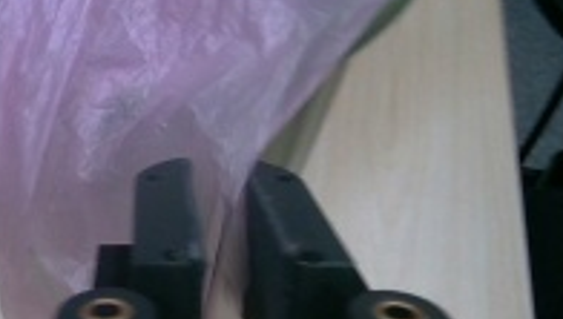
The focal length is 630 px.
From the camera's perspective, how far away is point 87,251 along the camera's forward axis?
0.119 metres

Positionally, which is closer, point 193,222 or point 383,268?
point 193,222

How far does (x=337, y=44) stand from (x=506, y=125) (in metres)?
0.297

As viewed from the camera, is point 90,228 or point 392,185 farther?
point 392,185

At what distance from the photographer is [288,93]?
0.394 ft

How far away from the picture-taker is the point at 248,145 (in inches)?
4.49

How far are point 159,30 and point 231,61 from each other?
0.67 inches

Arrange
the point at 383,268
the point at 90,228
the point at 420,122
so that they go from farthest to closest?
1. the point at 420,122
2. the point at 383,268
3. the point at 90,228

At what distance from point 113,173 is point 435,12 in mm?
376

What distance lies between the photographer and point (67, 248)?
11.8 cm

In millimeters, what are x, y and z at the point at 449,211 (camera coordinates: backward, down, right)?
(-359, 28, 88)

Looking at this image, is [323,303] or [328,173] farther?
[328,173]

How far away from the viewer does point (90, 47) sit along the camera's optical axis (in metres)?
0.122

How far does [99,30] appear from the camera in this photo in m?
0.124

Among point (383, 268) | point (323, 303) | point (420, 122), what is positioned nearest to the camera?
point (323, 303)

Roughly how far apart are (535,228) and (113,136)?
43.5 cm

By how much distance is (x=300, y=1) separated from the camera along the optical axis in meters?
0.129

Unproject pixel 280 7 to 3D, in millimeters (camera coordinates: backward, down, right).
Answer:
(-128, -30, -1)

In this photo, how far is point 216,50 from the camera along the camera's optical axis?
122 millimetres

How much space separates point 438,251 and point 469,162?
0.064m

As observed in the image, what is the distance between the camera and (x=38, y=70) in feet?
0.388

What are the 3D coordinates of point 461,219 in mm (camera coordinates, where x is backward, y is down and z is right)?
(-357, 32, 93)
